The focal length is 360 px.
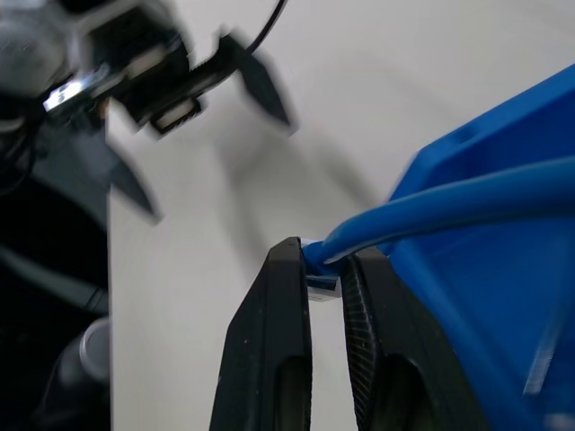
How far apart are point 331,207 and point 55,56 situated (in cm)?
21.8

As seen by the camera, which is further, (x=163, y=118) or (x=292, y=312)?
(x=163, y=118)

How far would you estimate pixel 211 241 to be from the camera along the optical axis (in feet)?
0.885

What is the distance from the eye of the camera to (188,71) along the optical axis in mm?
202

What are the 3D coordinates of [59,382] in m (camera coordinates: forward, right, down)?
(0.379, -0.243, 0.180)

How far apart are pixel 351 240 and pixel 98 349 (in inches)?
16.05

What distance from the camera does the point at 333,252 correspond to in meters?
0.075

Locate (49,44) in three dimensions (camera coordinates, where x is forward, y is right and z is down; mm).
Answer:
(236, -158, -116)

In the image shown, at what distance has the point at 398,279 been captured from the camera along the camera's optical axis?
73 millimetres

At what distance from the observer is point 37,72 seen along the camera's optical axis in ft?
0.810

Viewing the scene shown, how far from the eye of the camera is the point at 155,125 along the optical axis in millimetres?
209

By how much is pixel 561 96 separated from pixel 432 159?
5.0 centimetres

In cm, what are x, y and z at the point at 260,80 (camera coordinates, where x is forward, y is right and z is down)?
(21.3, -1.4, -8.1)

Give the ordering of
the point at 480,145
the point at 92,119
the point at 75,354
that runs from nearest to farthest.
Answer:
the point at 480,145 → the point at 92,119 → the point at 75,354

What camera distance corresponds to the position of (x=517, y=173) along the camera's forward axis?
5.2 cm

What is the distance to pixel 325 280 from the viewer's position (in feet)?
0.293

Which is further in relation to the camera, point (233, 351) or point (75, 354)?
point (75, 354)

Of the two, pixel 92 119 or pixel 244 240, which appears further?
pixel 244 240

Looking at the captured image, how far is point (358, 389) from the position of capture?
0.071 metres

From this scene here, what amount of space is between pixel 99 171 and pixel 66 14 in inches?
2.95

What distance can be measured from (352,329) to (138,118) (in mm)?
174

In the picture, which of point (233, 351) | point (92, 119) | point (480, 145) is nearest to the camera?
point (233, 351)

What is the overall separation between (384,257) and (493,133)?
89 millimetres
